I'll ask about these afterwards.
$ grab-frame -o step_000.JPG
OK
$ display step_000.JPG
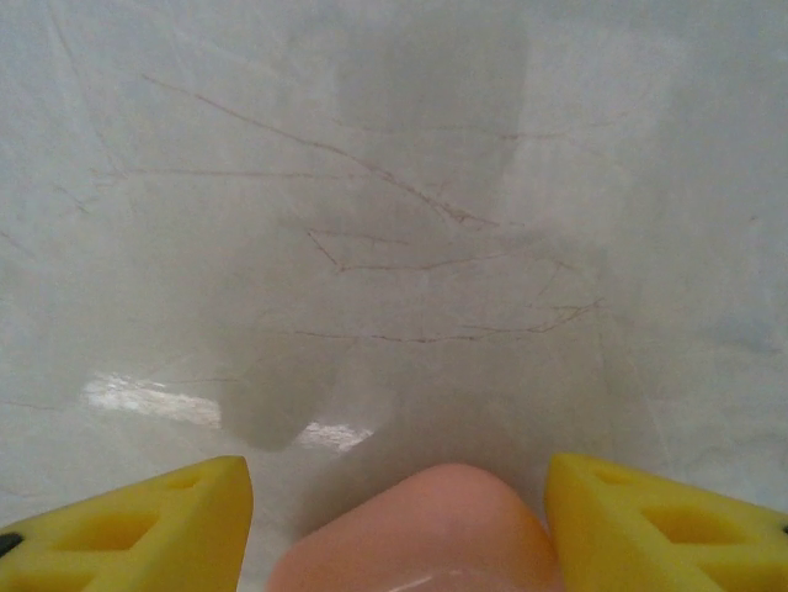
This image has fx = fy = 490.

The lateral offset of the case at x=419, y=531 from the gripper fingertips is 4 mm right.
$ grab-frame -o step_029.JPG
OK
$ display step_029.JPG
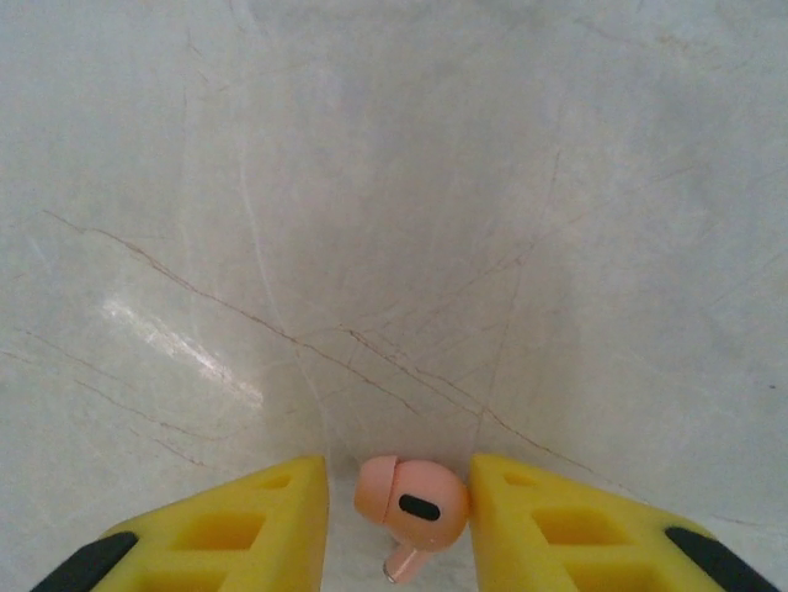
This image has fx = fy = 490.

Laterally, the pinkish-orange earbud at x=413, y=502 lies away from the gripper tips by 3 mm right.
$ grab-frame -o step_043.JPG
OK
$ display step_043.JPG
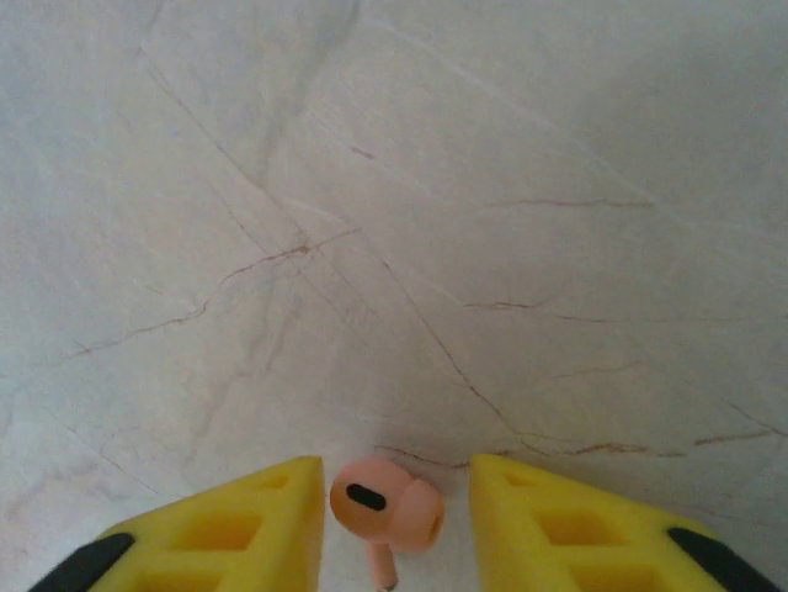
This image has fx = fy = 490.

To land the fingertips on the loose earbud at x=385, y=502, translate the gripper 2 mm left, 4 mm down and 2 mm back.
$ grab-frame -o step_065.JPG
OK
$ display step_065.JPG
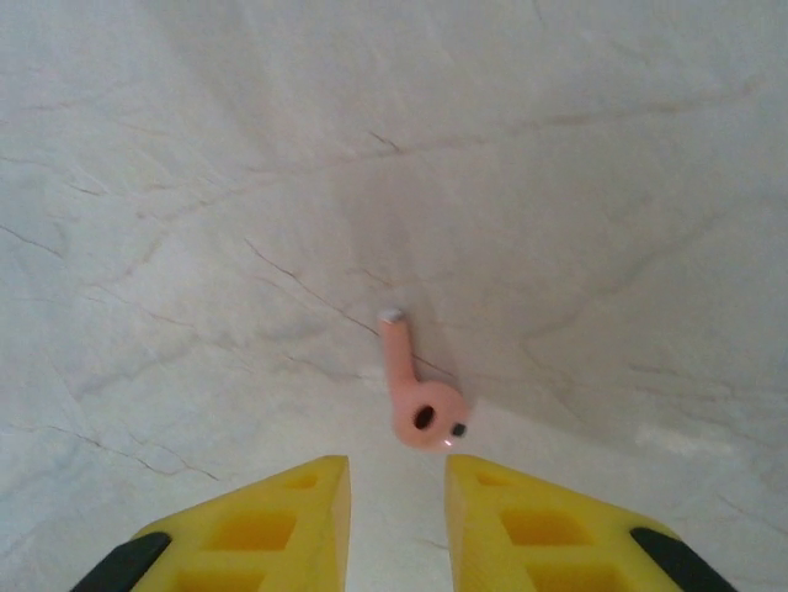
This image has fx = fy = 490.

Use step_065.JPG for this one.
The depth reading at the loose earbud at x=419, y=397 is 109 mm.
